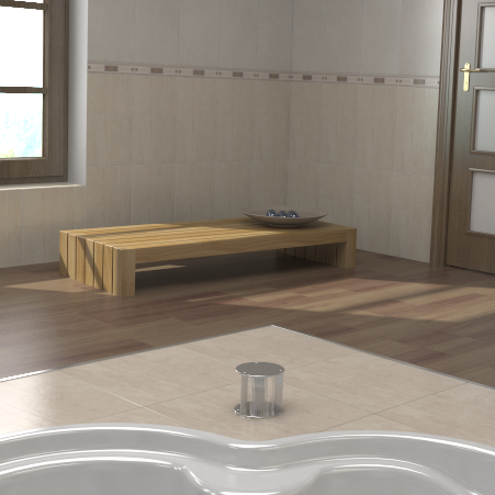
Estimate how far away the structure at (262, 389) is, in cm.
298.4
